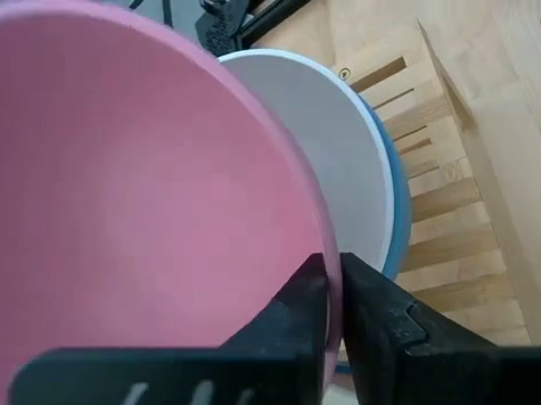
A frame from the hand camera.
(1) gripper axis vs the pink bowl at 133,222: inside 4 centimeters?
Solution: Nope.
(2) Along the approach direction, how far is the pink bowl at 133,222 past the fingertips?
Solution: 3.5 centimeters.
